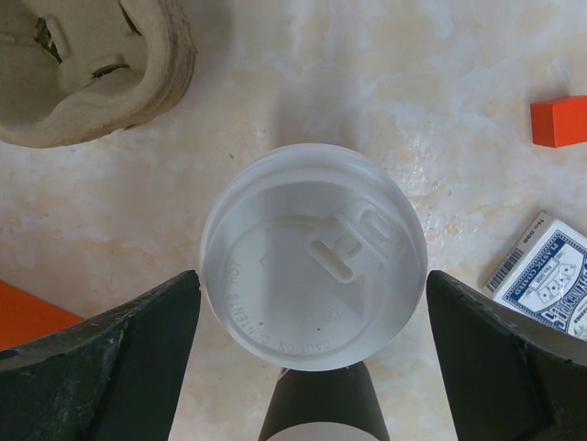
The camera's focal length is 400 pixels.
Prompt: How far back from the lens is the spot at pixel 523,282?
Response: The distance from the camera to the spot at pixel 523,282 is 24cm.

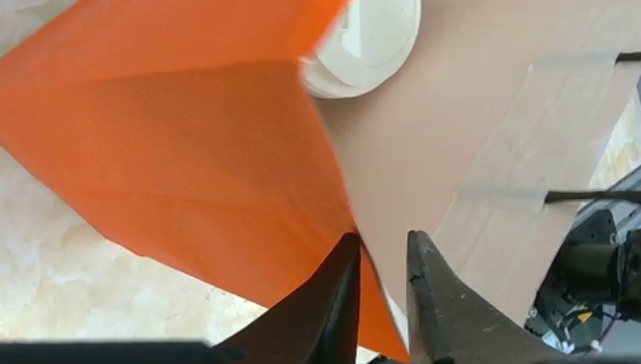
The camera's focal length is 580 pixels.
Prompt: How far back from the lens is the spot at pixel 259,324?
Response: The distance from the camera to the spot at pixel 259,324 is 9cm.

